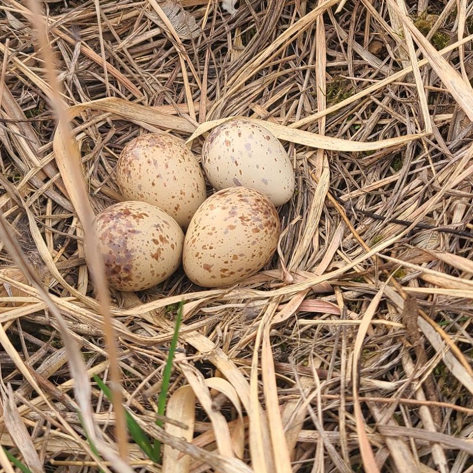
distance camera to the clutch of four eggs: 12.8 inches.
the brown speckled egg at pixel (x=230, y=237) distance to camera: 11.8 inches.
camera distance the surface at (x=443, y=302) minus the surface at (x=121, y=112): -3.2 inches.
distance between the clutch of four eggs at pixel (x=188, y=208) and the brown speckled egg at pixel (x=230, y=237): 1.3 inches.
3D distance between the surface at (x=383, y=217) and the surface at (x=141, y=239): 3.6 inches.
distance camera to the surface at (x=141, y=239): 11.8 inches.
